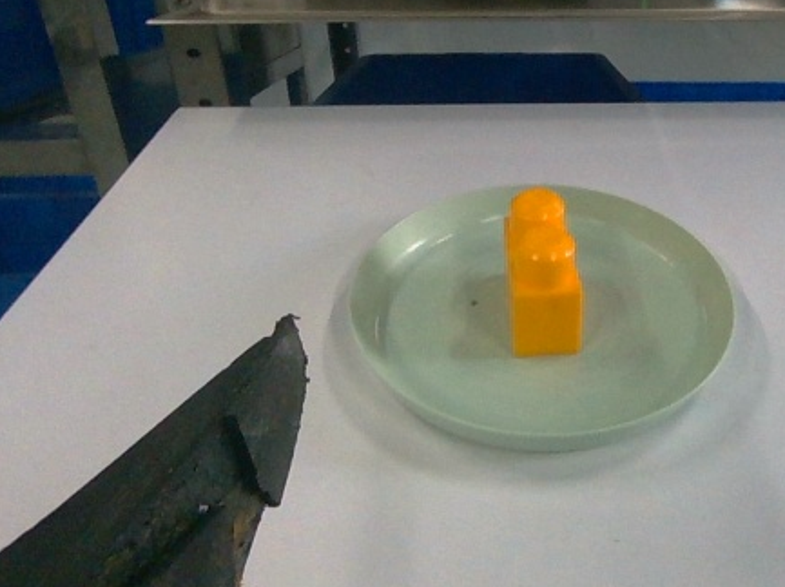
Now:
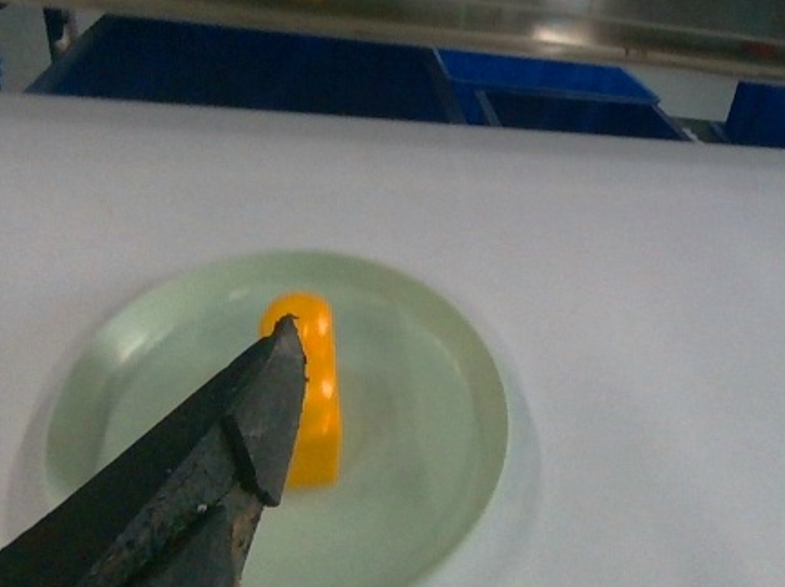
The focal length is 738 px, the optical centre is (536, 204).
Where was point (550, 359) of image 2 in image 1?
[766, 271]
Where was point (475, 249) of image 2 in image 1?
[683, 192]
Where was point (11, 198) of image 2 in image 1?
[300, 176]
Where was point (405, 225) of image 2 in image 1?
[616, 178]
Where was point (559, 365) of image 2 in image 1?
[776, 275]
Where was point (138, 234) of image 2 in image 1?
[395, 194]
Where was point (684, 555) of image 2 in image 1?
out of view
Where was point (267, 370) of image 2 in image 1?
on the gripper
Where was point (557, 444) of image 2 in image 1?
[782, 334]
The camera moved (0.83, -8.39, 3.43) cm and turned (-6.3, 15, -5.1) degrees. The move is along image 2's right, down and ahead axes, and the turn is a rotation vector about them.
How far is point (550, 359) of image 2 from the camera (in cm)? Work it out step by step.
Same point in image 1: (766, 271)
Lens distortion: small
Without the rotation = (766, 271) rotated by (6.3, -15, 5.1) degrees = (562, 199)
Parallax in y = 199 - 359 = -160 px
Pixels from centre = 199 - 204 = -5 px
Depth = (focal length * move down - pixels from centre * move ahead) / parallax = (738 * (-8.39) - (-5) * 3.43) / (-160) = (-6191.82 - (-17.15)) / (-160) = -6174.67 / (-160) = 38.6 cm
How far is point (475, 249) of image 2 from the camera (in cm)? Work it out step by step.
Same point in image 1: (683, 192)
Lens distortion: small
Without the rotation = (683, 192) rotated by (6.3, -15, 5.1) degrees = (492, 115)
Parallax in y = 115 - 249 = -134 px
Pixels from centre = 115 - 204 = -89 px
Depth = (focal length * move down - pixels from centre * move ahead) / parallax = (738 * (-8.39) - (-89) * 3.43) / (-134) = (-6191.82 - (-305.27)) / (-134) = -5886.55 / (-134) = 43.9 cm
